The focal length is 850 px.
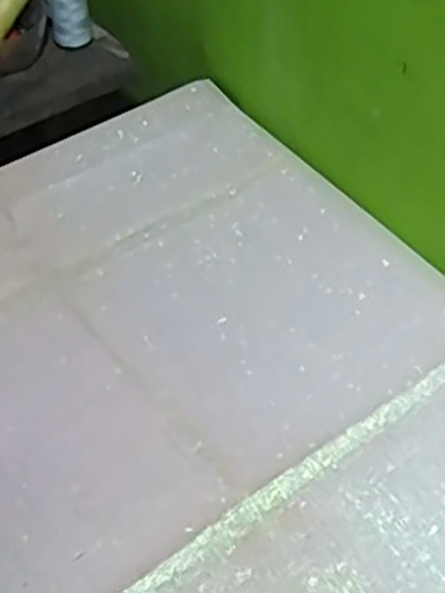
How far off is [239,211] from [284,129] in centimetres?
11.1

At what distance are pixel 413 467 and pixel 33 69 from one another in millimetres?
632

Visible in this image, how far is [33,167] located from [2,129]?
0.116 metres

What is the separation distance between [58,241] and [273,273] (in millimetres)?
207

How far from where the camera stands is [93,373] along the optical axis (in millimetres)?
692

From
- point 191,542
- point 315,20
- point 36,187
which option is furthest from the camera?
point 36,187

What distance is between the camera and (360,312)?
2.469 feet

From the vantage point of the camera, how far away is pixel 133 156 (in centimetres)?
85.8

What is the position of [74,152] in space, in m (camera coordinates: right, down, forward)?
(-0.152, -0.148, 0.861)

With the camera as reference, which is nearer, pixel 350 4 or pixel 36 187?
pixel 350 4

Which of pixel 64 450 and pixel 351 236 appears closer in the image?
pixel 64 450

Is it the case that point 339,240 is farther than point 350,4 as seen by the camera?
Yes

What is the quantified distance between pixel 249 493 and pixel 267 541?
0.036 meters

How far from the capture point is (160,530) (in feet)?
2.022

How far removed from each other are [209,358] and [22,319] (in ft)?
0.562

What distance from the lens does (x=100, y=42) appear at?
1018 millimetres

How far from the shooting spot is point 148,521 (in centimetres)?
62.0

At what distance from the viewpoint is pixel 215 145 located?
0.867 meters

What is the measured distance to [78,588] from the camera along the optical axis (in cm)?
59.3

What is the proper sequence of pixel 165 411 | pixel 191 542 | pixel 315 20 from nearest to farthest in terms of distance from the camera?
1. pixel 191 542
2. pixel 165 411
3. pixel 315 20

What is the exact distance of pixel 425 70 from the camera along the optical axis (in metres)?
0.676

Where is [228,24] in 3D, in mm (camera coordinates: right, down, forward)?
(7, -287, 877)

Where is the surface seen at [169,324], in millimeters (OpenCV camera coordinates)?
(-45, 23, 723)
